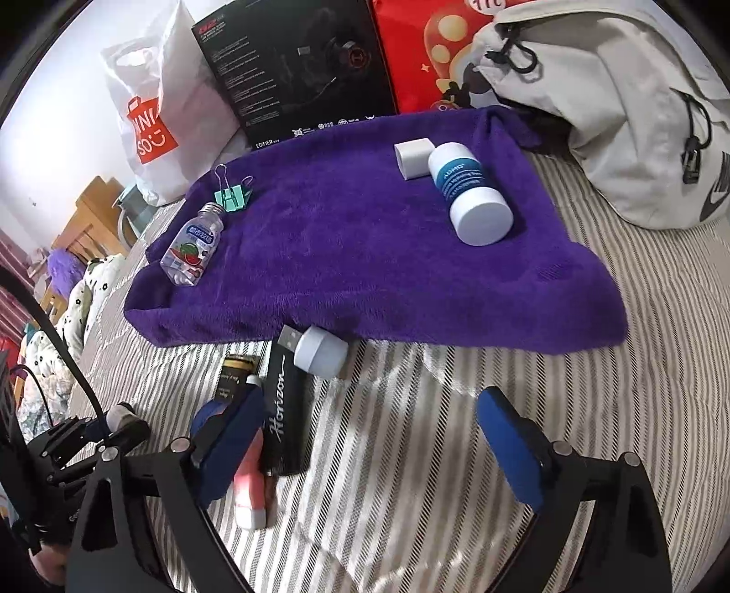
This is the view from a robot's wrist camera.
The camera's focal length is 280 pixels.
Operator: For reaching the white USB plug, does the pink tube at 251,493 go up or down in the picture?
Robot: Up
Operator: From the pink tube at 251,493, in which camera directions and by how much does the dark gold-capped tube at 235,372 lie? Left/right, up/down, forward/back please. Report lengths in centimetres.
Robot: Left: 2.1 cm, up: 5.6 cm, forward: 4.2 cm
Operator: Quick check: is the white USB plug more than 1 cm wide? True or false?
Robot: True
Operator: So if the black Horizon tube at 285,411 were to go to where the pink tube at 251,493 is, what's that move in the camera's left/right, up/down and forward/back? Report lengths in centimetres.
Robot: Left: 1.8 cm, down: 4.2 cm, back: 2.1 cm
